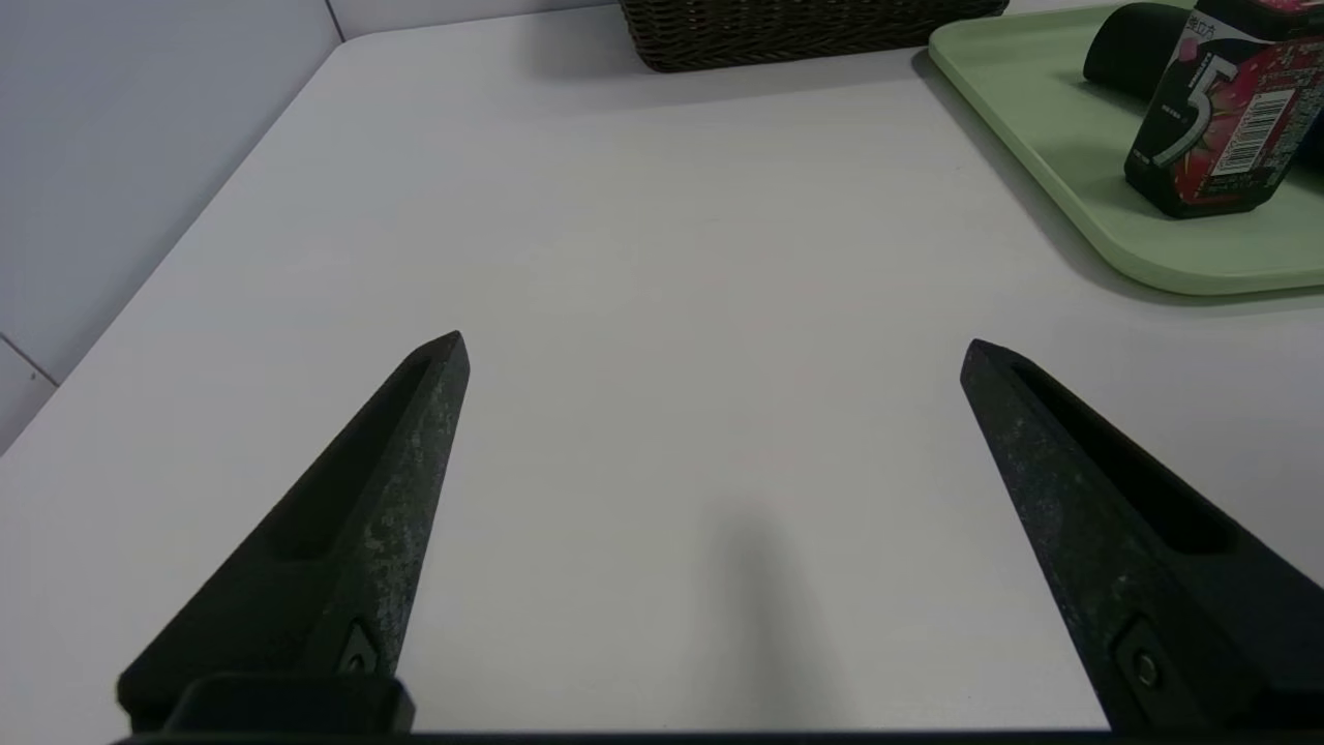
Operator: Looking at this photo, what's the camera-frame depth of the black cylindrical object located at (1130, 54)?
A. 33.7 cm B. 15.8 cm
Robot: A
